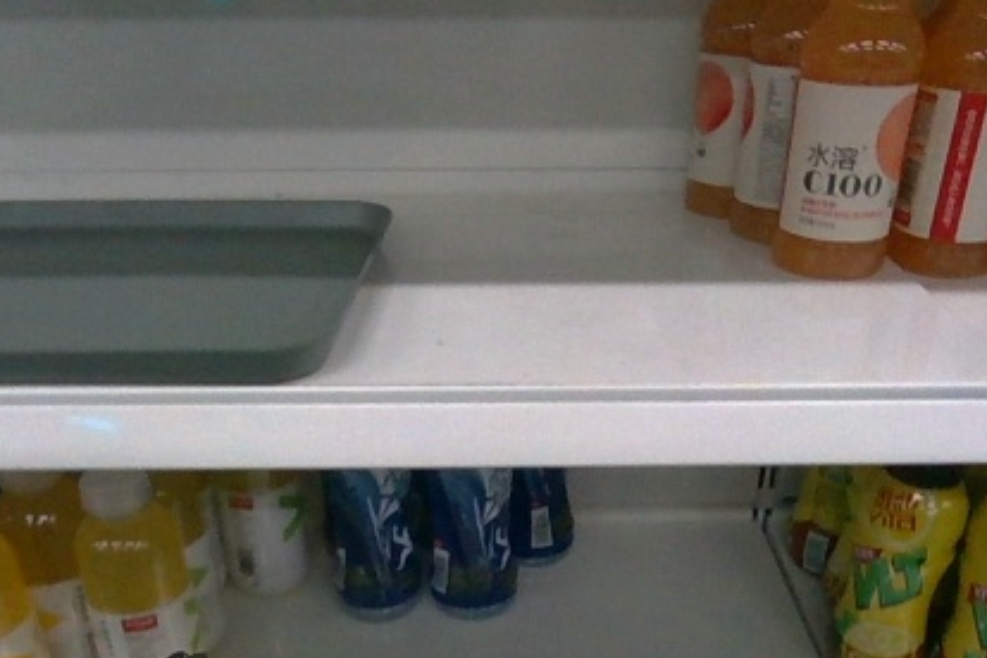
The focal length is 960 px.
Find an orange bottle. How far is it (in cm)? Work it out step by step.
Location: (864, 48)
Edges: (801, 67), (914, 86)
Span in pixels = √((914 - 801)² + (86 - 67)²) = 115 px
Physical span ≈ 5.9 cm
Depth = focal length · physical span / span in pixels = 960 · 5.9 / 115 = 49.3 cm
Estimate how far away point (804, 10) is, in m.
0.55
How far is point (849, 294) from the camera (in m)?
0.53
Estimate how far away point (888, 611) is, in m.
0.63
